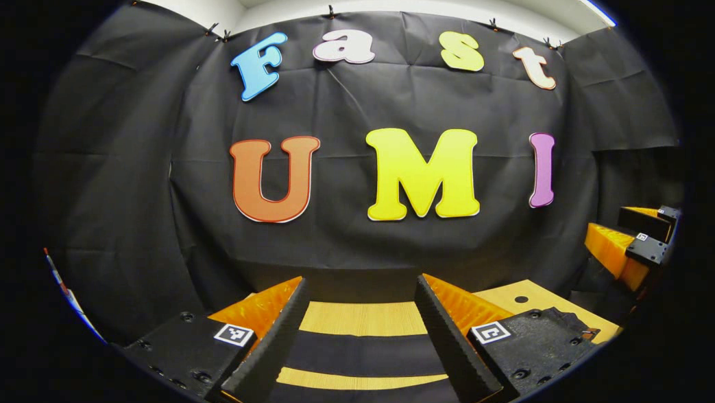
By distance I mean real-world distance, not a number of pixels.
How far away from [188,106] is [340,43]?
653 mm

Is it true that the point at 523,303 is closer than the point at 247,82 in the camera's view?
Yes

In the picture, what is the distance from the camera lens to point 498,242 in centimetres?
63.4

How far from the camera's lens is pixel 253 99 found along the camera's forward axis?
0.649 m

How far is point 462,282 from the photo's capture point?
0.656m

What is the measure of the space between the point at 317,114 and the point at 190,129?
50.8cm

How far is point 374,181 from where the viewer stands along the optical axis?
626 mm

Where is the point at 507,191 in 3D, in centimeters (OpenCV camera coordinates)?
(50.1, -3.0, 61.1)

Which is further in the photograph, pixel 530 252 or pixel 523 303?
pixel 530 252

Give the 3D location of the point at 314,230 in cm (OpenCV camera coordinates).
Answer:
(-13.0, 9.9, 64.8)

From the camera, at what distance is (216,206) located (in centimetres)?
64.2

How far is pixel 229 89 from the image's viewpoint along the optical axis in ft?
2.131

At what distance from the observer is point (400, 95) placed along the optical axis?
0.599 meters

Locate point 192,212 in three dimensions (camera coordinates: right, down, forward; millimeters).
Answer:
(-595, 54, 627)

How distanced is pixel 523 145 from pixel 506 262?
1.612ft

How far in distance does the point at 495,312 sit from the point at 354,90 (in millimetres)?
707

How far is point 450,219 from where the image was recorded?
0.620 m

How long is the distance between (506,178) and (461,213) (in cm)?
22.6

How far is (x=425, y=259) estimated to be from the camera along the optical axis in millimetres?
636

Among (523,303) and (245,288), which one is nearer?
(523,303)

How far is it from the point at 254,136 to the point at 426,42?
0.745m
